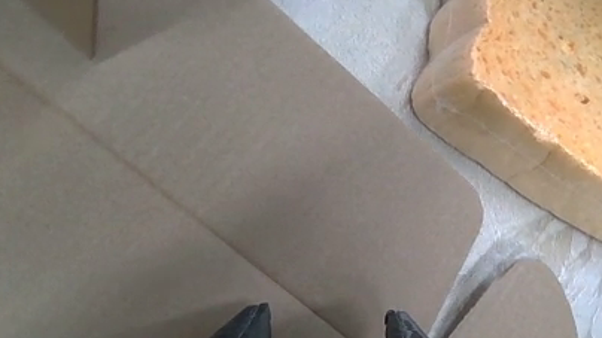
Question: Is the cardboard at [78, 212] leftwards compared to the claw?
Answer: yes

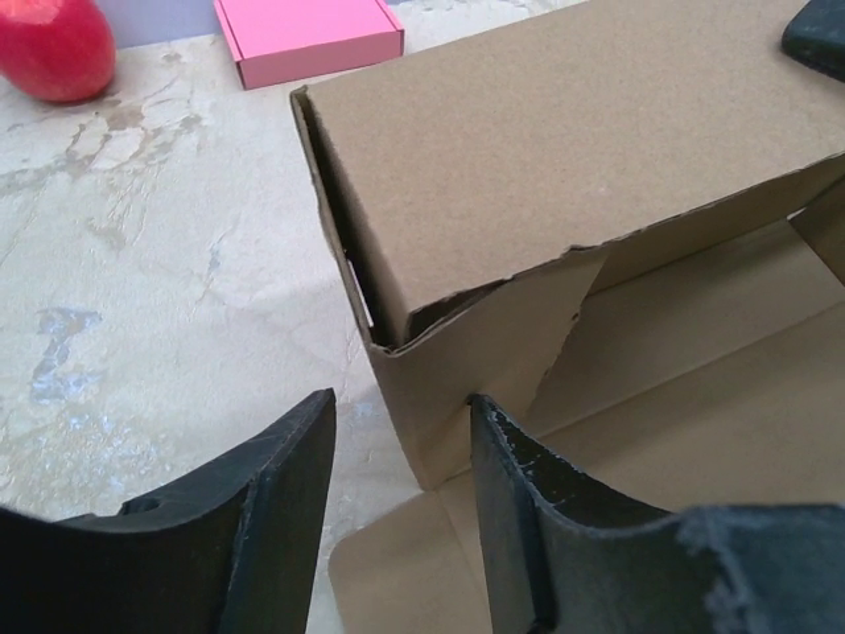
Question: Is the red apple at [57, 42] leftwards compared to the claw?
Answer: yes

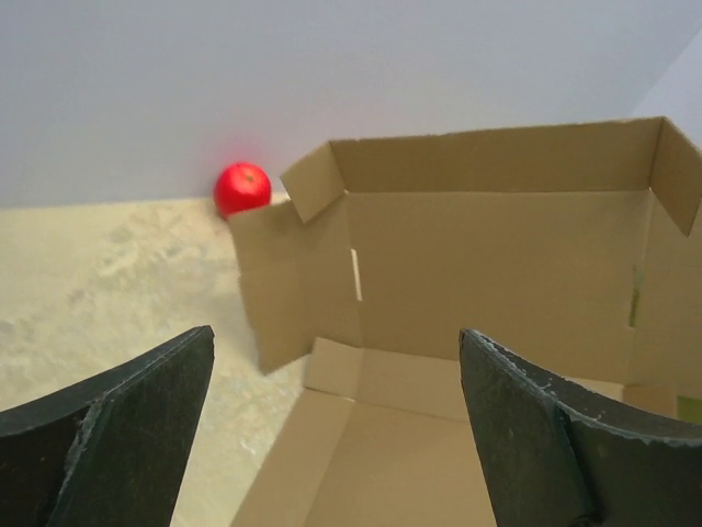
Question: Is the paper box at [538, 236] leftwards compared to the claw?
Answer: no

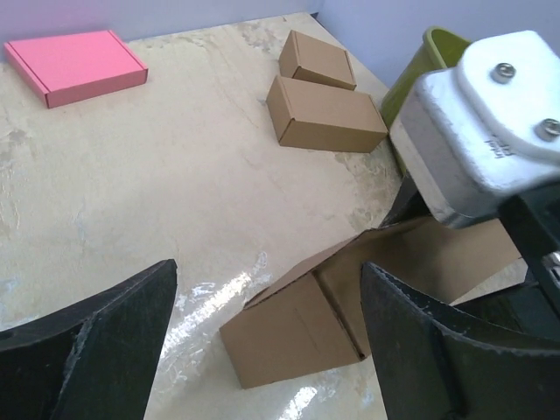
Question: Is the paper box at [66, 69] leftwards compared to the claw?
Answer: yes

